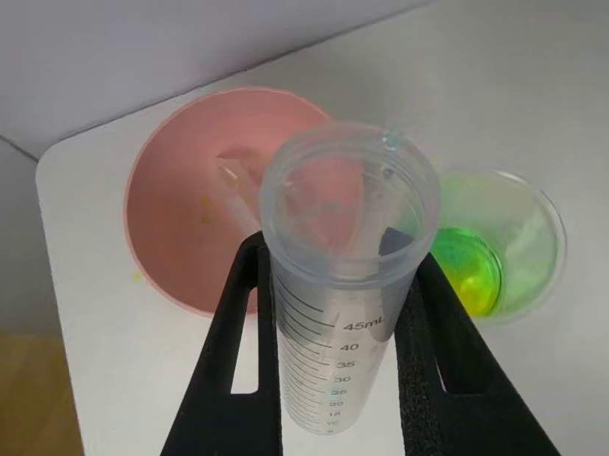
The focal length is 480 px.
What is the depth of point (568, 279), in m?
0.334
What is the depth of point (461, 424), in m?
0.072
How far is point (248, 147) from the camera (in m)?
0.342
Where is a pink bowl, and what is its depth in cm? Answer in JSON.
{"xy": [176, 215], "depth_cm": 34.5}
